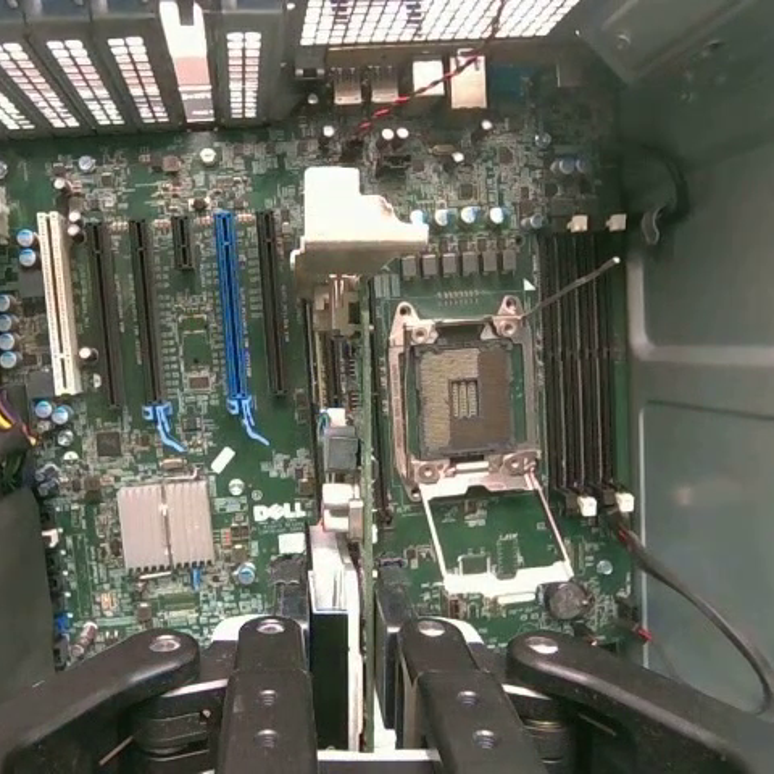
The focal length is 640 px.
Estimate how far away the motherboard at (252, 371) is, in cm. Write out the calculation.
True size ≈ 31.4 cm
Opposite edges: (10, 385), (623, 350)
Size in the image = √((623 - 10)² + (385 - 350)²) = 614 px
Distance from the camera = focal length × true size / size in the image = 640 × 31.4 / 614 = 32.7 cm
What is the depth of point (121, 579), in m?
0.322
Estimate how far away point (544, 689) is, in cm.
9.5
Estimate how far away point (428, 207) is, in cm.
32.1
